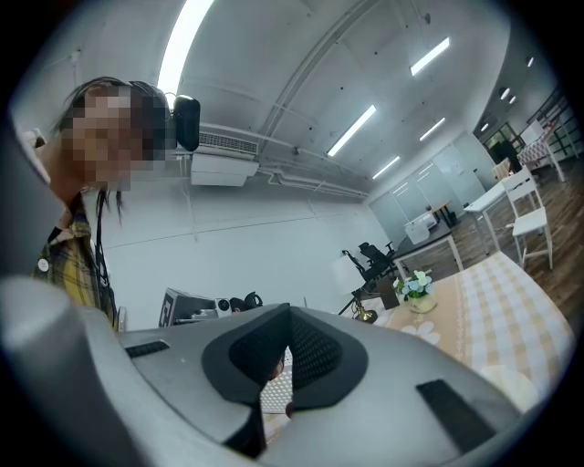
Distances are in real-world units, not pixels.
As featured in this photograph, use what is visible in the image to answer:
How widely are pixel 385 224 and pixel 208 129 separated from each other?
6448 mm

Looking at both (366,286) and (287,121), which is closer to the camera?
(287,121)

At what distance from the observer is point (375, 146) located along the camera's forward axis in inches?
150.89

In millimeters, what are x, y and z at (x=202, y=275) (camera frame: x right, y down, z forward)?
(-1078, 520, 1449)

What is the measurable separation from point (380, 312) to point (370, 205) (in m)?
6.063

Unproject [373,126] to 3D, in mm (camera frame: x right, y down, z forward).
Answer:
(2291, -2981, 2930)

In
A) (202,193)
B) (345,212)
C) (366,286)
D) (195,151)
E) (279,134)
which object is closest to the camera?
(195,151)

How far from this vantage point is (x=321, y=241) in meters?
2.949

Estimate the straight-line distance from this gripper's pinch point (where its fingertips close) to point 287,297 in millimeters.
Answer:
2027

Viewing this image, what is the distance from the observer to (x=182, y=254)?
1418 mm

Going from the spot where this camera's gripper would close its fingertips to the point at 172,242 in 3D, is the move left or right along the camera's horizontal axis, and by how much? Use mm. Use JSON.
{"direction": "left", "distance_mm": 1487}

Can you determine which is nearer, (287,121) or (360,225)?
(287,121)

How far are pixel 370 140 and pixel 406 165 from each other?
1.991 meters

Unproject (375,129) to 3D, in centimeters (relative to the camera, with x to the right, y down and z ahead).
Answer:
(245.8, -302.1, 310.1)

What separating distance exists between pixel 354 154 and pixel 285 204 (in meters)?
3.123

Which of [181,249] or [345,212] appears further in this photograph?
[345,212]

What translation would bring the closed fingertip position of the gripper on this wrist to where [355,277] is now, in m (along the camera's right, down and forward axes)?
(0.320, 0.168, 0.516)

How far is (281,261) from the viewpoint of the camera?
216.8 cm

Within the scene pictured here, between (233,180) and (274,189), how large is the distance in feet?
3.516

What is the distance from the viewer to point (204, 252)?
5.236ft

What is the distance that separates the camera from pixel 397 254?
5.021ft

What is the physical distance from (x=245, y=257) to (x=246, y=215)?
0.734 m

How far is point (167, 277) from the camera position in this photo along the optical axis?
1207 millimetres

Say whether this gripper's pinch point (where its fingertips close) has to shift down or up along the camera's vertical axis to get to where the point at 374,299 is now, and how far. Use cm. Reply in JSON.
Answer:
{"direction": "down", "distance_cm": 40.0}

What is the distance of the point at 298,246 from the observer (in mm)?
2519

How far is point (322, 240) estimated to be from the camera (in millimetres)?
2968

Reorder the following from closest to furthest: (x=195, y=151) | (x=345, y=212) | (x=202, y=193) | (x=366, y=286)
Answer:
1. (x=195, y=151)
2. (x=202, y=193)
3. (x=366, y=286)
4. (x=345, y=212)
